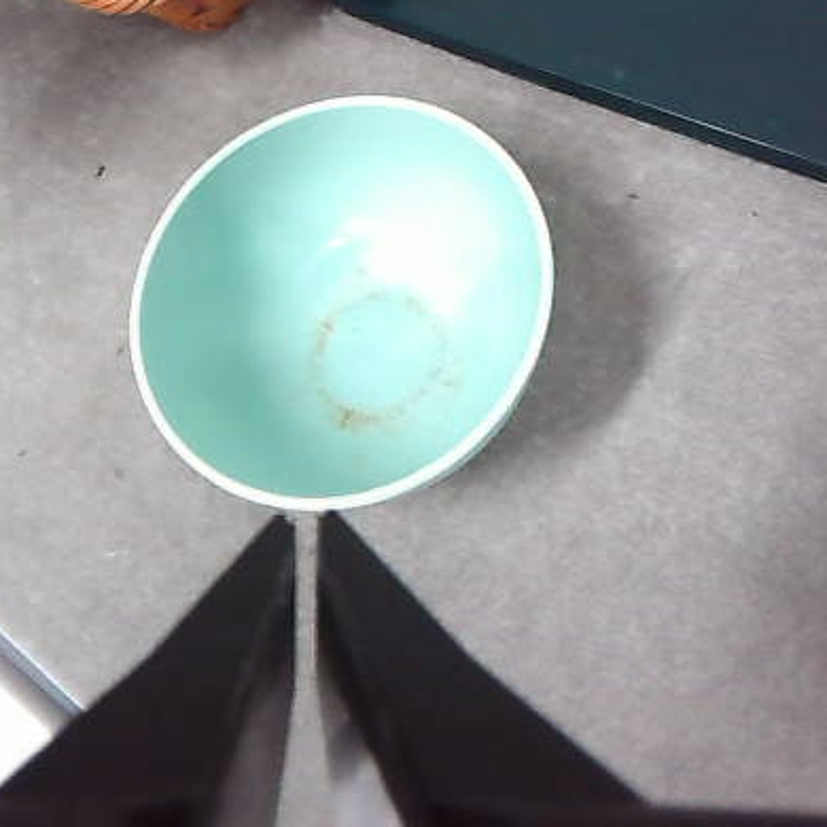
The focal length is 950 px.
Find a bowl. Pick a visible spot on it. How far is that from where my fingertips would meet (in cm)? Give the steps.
Where the fingertips would meet: pixel (308, 544), depth ≈ 12.3 cm
Bowl: pixel (338, 317), depth ≈ 31.7 cm
Ahead = object depth − fingertip depth = 31.7 − 12.3 = 19.4 cm
Right of the fingertips ≈ 1.1 cm
Down from the fingertips ≈ -2.9 cm
Straight-line distance = √(ahead² + right² + down²) = √(19.4² + 1.1² + (-2.9)²) = 19.6 cm
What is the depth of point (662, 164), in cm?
29.7
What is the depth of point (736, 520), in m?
0.26
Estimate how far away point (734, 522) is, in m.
0.26
